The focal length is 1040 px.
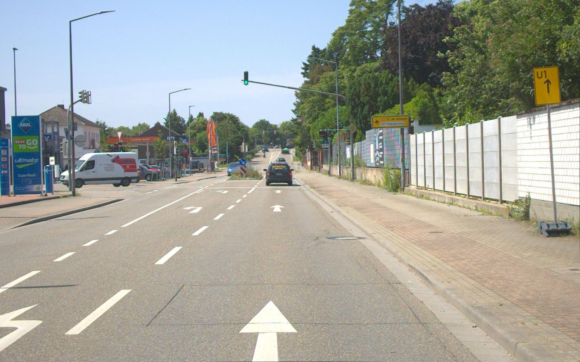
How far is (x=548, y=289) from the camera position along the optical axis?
11.0 m

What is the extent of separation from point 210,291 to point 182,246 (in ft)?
20.3

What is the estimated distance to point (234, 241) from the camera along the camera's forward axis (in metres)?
18.9

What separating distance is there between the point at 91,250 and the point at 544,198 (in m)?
9.08

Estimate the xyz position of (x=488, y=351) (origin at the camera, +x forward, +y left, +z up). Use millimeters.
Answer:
(8275, -1599, -1386)

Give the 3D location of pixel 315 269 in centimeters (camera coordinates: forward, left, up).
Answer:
(1414, -37, -125)

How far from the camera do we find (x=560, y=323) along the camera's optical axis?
8886 mm

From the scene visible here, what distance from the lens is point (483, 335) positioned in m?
9.11

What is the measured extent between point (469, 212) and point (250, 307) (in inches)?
613

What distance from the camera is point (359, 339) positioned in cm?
871

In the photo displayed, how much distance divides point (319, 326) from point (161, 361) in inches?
84.3

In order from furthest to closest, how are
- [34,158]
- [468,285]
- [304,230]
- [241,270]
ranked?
[34,158]
[304,230]
[241,270]
[468,285]

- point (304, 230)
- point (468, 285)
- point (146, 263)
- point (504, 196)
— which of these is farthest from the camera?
point (504, 196)

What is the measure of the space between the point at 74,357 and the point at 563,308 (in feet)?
14.9

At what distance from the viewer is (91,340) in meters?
8.72

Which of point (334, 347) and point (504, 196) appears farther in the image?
point (504, 196)

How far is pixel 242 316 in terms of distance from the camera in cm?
996

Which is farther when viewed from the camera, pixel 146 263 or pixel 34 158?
pixel 34 158

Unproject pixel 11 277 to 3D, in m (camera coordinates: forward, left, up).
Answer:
(14.08, 3.76, -1.35)

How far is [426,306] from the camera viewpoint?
10.7 metres

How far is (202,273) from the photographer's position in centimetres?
1375

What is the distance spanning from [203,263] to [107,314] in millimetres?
4801

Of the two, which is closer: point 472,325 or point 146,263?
point 472,325
